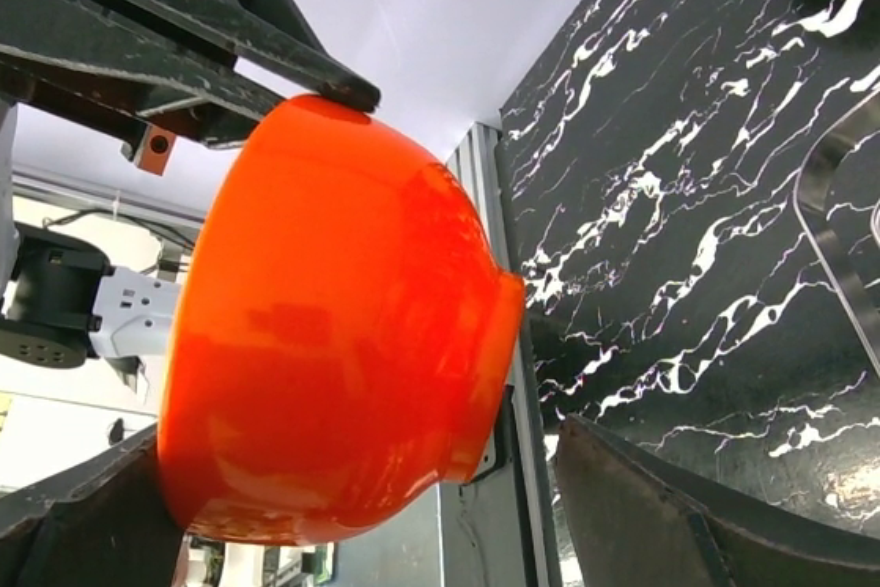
Along the viewing direction, how far away is the orange bowl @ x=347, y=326 in mm?
Answer:
109
How far must the arm move sideways so the gripper is aligned with the orange bowl in mm?
Answer:
left 4
